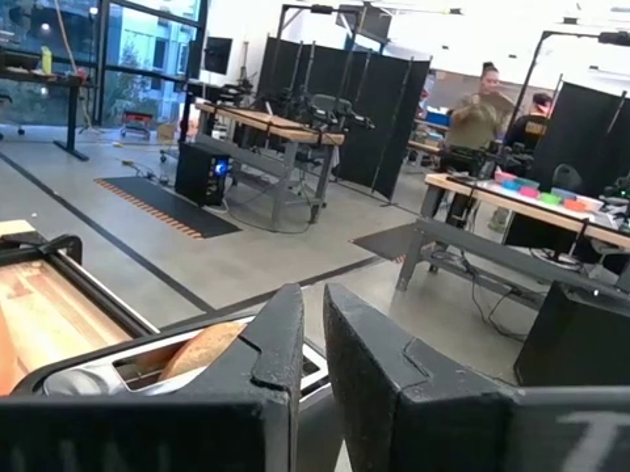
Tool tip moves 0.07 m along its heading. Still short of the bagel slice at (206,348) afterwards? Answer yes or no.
yes

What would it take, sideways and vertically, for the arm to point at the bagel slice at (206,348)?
left: 0.063 m, down: 0.130 m

